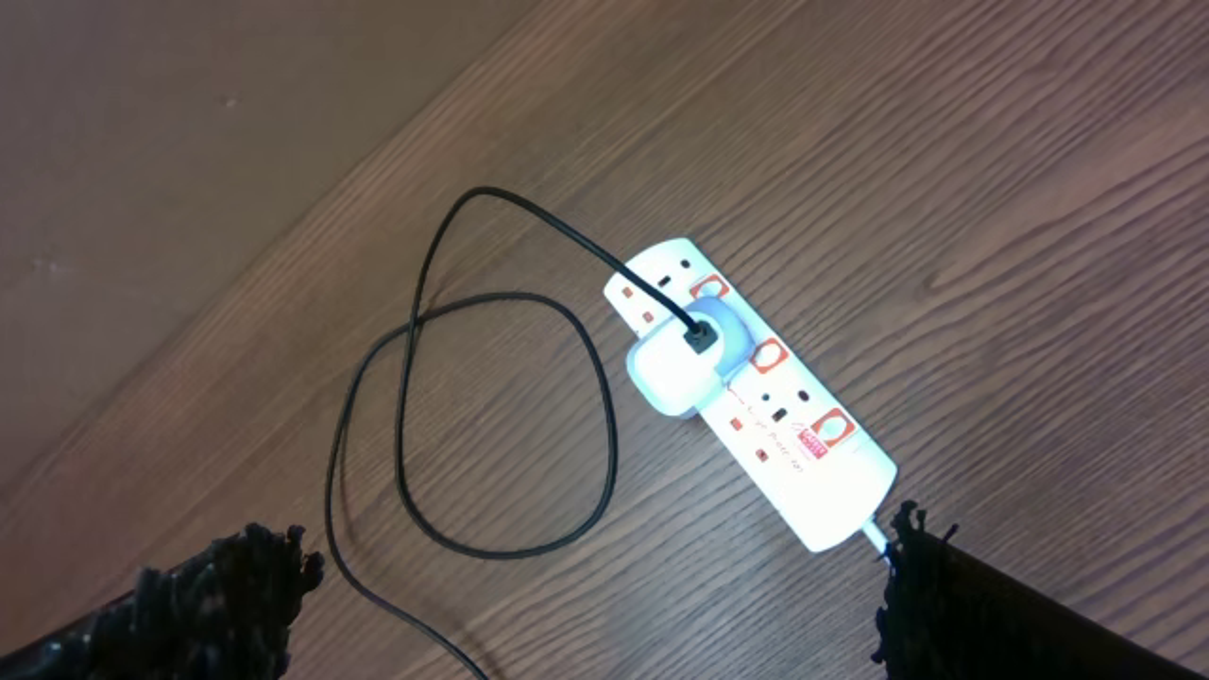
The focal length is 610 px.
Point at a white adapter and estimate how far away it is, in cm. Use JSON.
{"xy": [817, 463], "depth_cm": 33.7}
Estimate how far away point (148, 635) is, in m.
0.06
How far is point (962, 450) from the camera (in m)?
0.34
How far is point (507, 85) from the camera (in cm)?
50.5
